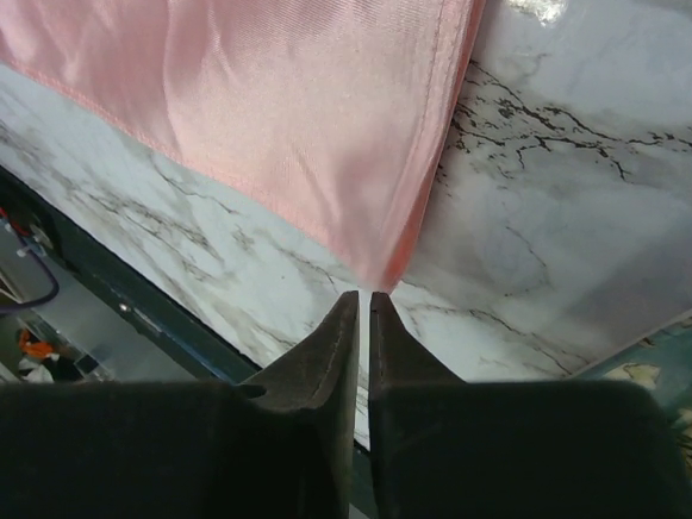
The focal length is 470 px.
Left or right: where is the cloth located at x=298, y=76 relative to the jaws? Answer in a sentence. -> Measured against the claw, the cloth located at x=298, y=76 lies left.
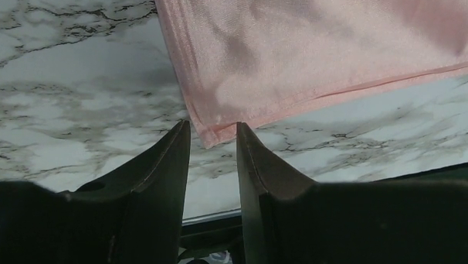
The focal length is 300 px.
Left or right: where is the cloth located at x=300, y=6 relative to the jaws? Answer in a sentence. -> Measured against the claw, the cloth located at x=300, y=6 lies right.
